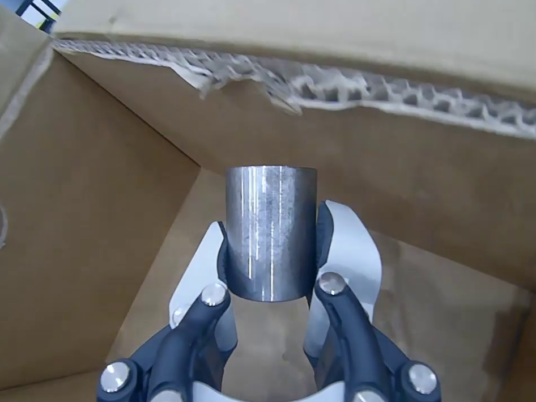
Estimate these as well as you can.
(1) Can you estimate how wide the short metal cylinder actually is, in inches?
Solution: 1.4 inches.
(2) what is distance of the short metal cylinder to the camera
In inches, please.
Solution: 4.0 inches.
